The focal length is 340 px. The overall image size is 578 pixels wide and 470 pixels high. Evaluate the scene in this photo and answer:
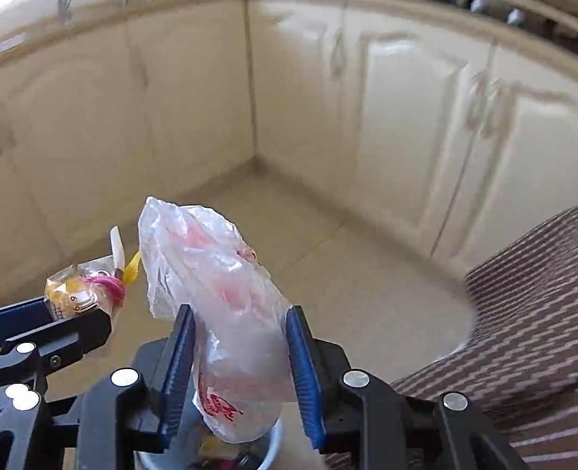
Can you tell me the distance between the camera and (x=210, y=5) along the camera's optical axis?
0.869 metres

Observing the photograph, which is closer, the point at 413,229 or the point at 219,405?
the point at 219,405

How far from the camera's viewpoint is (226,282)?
11.6cm

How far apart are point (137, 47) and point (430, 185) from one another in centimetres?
90.3

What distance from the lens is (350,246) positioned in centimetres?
117.7

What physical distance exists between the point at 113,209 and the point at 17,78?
538 mm

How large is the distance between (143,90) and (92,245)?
537mm

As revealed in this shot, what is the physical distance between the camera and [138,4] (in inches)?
27.78

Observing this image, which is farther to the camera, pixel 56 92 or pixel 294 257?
pixel 294 257

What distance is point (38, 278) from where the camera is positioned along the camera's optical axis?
878 mm

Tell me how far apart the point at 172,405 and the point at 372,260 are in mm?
1101

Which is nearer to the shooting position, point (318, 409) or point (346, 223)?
point (318, 409)

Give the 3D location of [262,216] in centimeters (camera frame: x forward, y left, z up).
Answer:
(129.6, 10.3, 7.3)

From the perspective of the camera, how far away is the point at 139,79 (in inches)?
33.00

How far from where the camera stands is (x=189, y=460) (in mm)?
586

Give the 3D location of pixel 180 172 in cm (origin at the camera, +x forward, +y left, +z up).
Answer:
(112.5, 37.8, 22.3)

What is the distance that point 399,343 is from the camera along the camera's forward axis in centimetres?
89.8

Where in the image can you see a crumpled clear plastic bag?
(207, 288)
